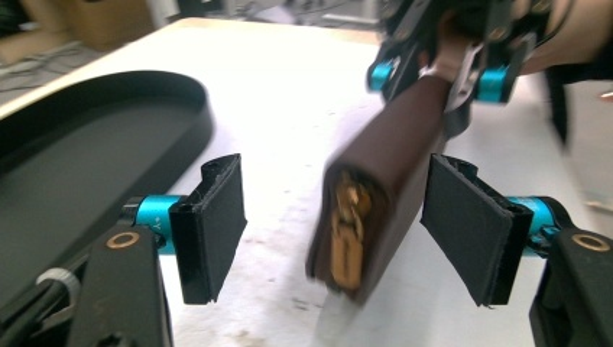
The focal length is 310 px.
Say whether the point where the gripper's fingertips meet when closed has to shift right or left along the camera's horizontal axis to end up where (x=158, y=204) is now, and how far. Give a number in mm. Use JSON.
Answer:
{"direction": "left", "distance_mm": 50}

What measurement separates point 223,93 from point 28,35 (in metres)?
2.575

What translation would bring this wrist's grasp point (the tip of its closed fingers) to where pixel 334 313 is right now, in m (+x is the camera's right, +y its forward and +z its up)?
(0.005, 0.048, -0.064)

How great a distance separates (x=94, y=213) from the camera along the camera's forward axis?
213 millimetres

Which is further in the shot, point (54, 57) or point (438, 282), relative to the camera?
point (54, 57)

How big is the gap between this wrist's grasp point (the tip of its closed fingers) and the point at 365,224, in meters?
0.016

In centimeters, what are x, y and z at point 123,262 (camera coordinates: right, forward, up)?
(-3.7, 6.2, -1.8)

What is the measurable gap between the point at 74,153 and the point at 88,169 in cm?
3.1

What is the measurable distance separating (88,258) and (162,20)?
226.4cm

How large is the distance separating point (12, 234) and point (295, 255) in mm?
183

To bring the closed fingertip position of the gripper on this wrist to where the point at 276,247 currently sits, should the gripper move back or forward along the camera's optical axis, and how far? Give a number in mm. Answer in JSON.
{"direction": "forward", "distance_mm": 78}

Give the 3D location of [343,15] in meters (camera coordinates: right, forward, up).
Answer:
(0.309, 2.640, 1.338)

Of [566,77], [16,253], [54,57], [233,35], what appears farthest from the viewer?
[54,57]

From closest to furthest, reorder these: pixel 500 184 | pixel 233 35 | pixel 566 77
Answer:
pixel 500 184, pixel 566 77, pixel 233 35

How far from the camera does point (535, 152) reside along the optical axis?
0.846ft

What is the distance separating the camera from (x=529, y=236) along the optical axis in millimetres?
74

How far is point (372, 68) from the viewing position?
17.5 centimetres

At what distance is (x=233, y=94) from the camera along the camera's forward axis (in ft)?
1.105

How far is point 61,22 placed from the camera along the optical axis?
2193 millimetres

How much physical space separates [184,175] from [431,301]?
189mm

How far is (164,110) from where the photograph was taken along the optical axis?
12.24 inches

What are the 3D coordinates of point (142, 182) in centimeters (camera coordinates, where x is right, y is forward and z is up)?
(-10.5, 19.9, -0.6)

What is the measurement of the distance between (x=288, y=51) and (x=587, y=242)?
41.4 centimetres

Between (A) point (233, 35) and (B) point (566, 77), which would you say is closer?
(B) point (566, 77)

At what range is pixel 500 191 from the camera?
22.4cm

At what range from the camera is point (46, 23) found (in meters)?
2.133

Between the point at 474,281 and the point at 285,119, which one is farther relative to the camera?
the point at 285,119
